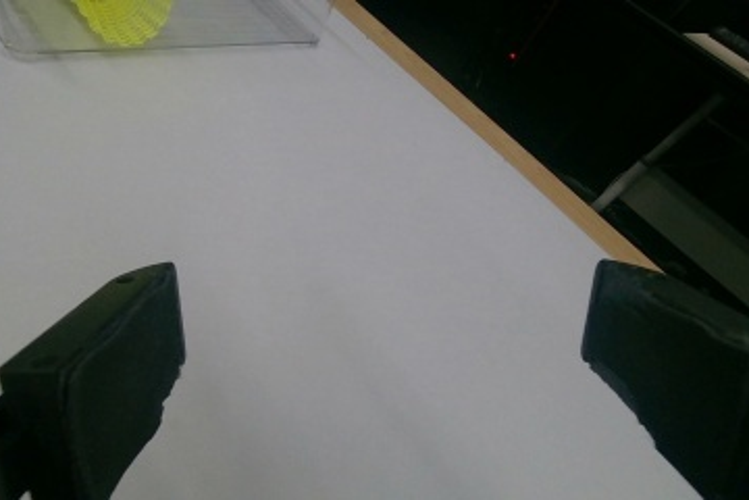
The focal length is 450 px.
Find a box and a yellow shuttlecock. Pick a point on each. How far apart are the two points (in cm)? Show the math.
Box: at (40, 26), depth ~ 28.8 cm
Yellow shuttlecock: at (125, 21), depth ~ 29.0 cm
Offset across the image ~ 5.4 cm
Depth offset = 29.0 - 28.8 = 0.2 cm
Straight-line distance = sqrt(offset across the image**2 + depth offset**2) = sqrt(5.4**2 + 0.2**2) = 5.4 cm
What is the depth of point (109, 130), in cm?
25.5
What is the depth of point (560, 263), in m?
0.345
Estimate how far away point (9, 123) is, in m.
0.231
